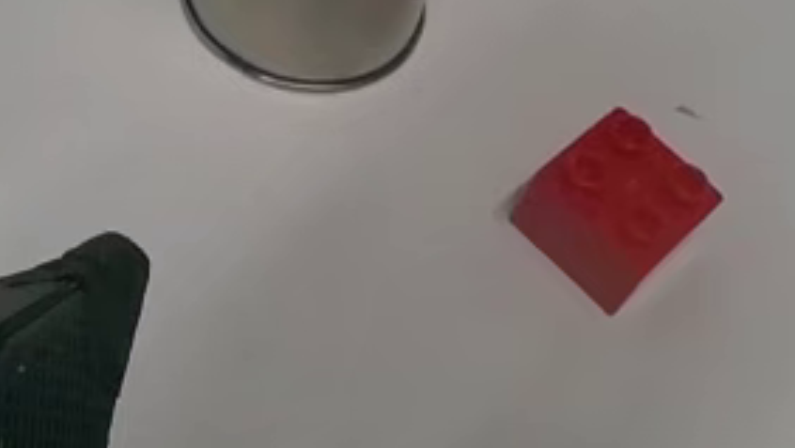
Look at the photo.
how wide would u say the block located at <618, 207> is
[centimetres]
3.6 cm
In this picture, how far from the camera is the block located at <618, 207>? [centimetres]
23.0 cm
